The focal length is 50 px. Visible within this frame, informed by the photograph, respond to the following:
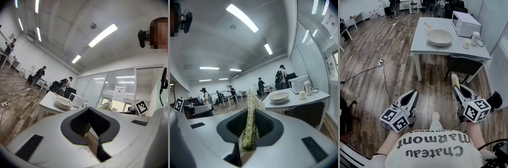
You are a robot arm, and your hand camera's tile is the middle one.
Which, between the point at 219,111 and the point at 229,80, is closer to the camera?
the point at 219,111

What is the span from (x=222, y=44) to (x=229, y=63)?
6.608ft

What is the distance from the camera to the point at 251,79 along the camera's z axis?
212.36 inches

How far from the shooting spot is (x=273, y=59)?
3792 millimetres

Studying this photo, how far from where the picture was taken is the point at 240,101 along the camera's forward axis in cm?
406.1

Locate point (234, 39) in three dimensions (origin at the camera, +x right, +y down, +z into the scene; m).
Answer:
(-1.024, -2.419, 2.021)

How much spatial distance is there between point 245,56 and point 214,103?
579.1 cm

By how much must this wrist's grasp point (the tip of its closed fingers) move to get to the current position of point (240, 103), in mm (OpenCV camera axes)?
(-1020, 1432, 3366)

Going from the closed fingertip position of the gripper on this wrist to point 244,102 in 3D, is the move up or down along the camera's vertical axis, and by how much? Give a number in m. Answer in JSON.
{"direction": "down", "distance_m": 1.350}

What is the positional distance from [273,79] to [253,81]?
6.801 feet

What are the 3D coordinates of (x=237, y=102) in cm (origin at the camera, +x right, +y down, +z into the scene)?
(-139.6, 157.5, 384.7)

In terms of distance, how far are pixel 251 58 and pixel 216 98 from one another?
5707 millimetres

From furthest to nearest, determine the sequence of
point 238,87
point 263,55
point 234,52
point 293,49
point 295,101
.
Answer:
point 238,87 > point 263,55 > point 234,52 > point 293,49 > point 295,101

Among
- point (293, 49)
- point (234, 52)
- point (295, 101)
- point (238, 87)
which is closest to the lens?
point (295, 101)

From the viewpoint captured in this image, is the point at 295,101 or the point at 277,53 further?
the point at 277,53

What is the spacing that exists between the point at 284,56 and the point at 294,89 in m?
4.369

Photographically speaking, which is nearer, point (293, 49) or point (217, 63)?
point (293, 49)

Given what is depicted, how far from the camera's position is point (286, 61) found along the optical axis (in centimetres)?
366.9

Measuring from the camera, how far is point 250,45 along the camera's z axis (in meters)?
2.795

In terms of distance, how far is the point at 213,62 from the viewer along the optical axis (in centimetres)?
295.1

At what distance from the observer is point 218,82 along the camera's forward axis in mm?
5281

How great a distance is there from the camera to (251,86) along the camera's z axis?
17.858 feet

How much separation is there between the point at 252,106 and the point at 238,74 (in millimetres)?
5966

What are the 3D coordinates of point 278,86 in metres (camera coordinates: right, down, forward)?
(1.060, 0.131, 1.983)

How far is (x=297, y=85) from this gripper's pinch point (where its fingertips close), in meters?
0.927

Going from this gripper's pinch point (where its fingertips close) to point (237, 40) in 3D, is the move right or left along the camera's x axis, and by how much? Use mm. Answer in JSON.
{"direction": "left", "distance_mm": 856}

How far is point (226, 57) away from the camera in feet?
10.218
